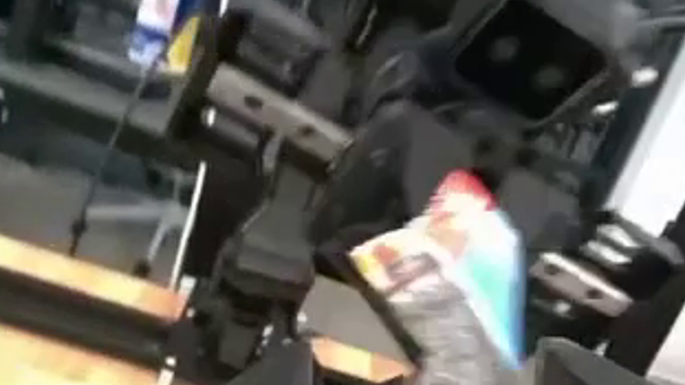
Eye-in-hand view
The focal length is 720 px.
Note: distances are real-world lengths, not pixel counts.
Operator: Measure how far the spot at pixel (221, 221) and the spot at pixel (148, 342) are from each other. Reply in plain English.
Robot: It's about 214 mm.
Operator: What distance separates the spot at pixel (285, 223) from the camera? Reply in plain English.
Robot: It's roughly 636 mm from the lens.
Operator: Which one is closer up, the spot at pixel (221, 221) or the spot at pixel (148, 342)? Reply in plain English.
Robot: The spot at pixel (148, 342) is nearer.
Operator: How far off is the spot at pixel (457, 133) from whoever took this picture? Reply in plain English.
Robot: Looks like 240 mm.
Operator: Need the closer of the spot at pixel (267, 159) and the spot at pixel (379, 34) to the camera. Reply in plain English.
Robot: The spot at pixel (267, 159), by the look of it.
